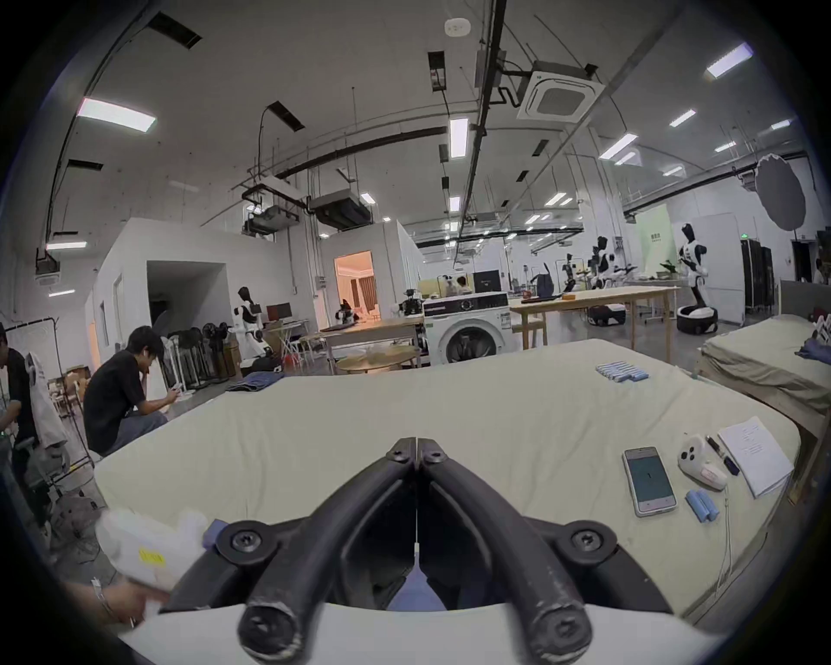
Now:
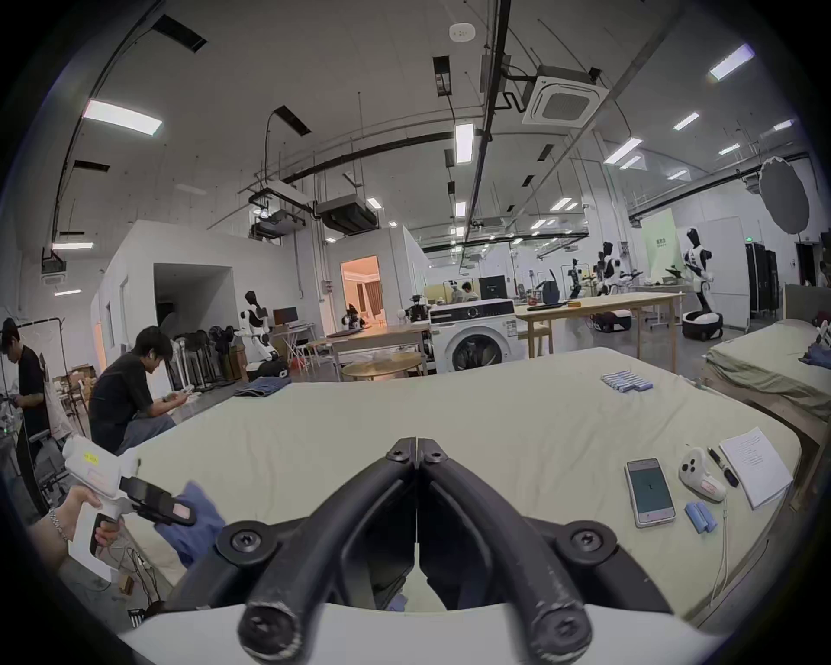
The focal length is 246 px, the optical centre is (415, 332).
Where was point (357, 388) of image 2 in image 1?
[351, 383]
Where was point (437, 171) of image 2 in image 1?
[431, 166]
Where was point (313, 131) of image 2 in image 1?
[306, 127]
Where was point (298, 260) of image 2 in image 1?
[291, 256]
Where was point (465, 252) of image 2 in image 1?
[460, 247]
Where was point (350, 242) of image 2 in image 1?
[343, 237]
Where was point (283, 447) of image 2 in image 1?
[275, 440]
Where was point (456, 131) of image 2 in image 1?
[451, 126]
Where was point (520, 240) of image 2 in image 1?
[514, 235]
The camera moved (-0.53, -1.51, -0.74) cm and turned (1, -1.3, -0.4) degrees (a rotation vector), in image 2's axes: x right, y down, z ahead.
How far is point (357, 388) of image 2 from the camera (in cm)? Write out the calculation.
Match in image 1: (351, 383)
Lens distortion: small
Without the rotation = (351, 383) rotated by (-1, 1.3, 0.4) degrees = (356, 387)
Disparity in x = 356 − 357 = -1 px, too small to triangulate
Depth ≈ 112.3 cm
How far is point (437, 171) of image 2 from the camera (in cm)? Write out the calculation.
Match in image 1: (431, 166)
Lens distortion: too large to triangulate
Depth ≈ 719.9 cm
